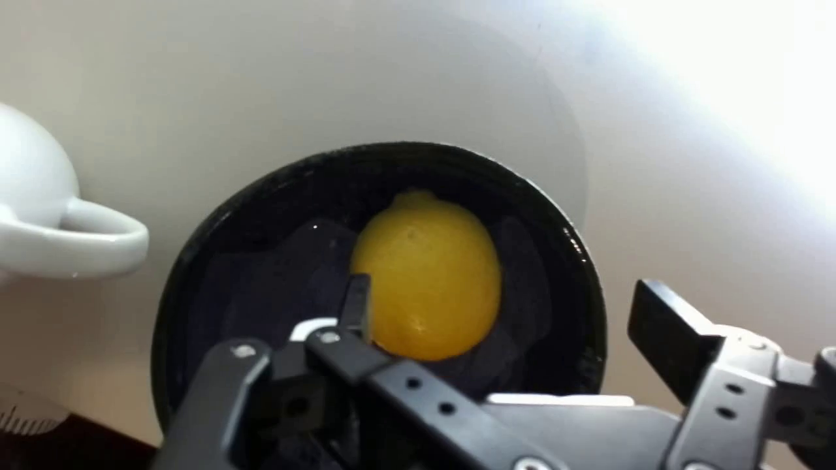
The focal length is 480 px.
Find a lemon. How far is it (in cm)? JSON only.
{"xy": [425, 252], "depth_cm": 20.5}
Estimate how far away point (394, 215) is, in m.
0.211
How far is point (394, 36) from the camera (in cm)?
25.3
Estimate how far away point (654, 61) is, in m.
0.276
